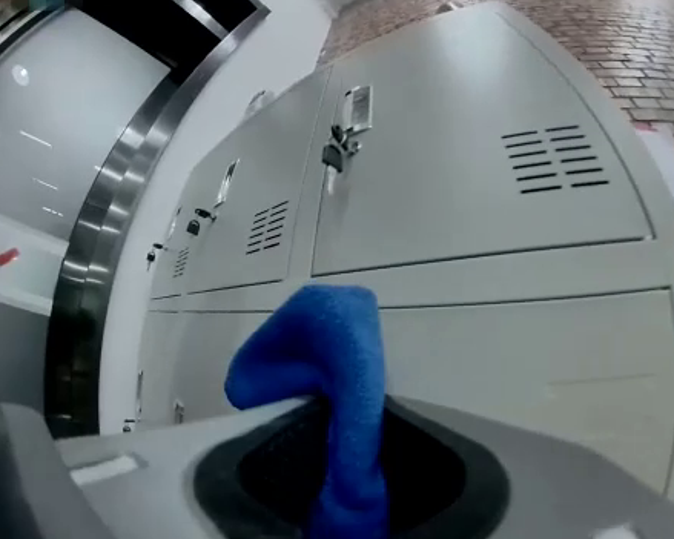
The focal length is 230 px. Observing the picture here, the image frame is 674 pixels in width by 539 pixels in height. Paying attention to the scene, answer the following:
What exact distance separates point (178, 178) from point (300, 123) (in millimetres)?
581

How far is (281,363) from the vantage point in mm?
109

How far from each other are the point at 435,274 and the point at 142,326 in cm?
74.4

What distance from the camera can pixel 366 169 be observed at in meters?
0.22

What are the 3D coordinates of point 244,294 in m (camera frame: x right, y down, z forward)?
(-0.110, 0.029, 0.268)

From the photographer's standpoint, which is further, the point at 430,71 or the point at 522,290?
the point at 430,71

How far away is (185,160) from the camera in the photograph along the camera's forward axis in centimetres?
69.6

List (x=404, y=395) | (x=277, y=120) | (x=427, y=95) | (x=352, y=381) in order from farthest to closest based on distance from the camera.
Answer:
(x=277, y=120) > (x=427, y=95) > (x=404, y=395) > (x=352, y=381)

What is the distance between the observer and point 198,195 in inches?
20.75

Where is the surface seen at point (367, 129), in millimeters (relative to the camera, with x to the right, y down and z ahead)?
(33, -160, 241)

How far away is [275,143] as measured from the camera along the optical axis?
0.36 metres

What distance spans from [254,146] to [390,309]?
1.381 ft

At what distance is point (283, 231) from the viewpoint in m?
0.26

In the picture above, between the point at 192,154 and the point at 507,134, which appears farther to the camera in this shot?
the point at 192,154

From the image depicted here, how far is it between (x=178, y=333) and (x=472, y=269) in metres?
0.44

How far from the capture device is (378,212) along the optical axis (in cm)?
19.4

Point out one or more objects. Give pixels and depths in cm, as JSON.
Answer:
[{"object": "doors", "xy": [507, 243], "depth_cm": 12.6}, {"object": "blue cloth", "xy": [333, 427], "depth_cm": 9.0}]

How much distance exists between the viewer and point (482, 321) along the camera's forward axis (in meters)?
0.12
